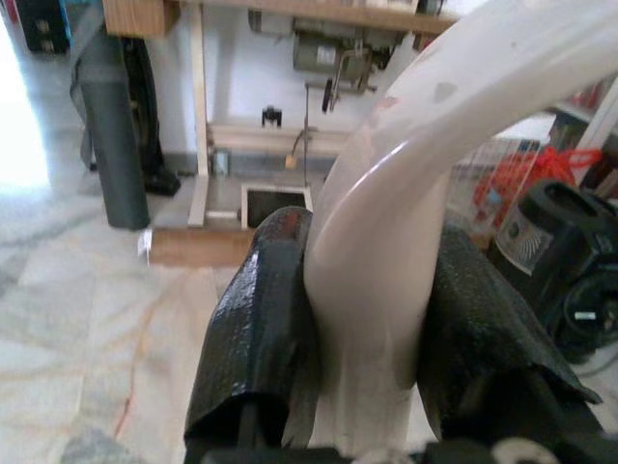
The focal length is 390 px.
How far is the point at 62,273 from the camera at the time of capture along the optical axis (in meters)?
1.06

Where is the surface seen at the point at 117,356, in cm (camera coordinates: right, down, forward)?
(-44.2, 30.0, 88.6)

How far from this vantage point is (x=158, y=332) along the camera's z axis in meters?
0.95

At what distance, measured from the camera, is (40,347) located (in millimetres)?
878

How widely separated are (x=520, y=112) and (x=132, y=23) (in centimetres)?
99.0

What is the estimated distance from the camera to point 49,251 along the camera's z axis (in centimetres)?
111.7

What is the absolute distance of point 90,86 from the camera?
990 millimetres

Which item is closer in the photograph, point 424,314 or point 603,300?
point 424,314

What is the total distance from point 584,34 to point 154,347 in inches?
39.26

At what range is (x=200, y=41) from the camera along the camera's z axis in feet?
3.73

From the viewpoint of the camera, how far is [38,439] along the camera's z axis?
2.419 feet

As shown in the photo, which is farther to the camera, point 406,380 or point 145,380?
point 145,380

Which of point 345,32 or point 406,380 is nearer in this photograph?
point 406,380

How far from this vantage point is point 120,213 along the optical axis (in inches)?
47.52

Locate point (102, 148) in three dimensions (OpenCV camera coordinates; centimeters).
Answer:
(-58.1, -21.5, 108.5)

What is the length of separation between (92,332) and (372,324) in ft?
3.42

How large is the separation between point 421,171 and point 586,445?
7.3 centimetres

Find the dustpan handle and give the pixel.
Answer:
[406,193]
